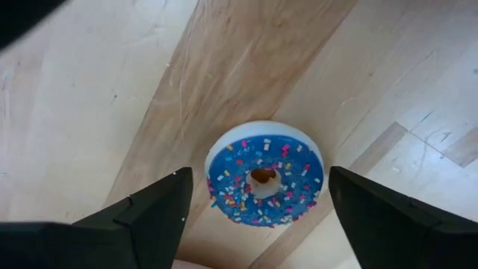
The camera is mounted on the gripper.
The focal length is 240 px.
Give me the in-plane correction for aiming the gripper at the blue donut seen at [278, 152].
Right by 0.4 cm and up by 1.9 cm.
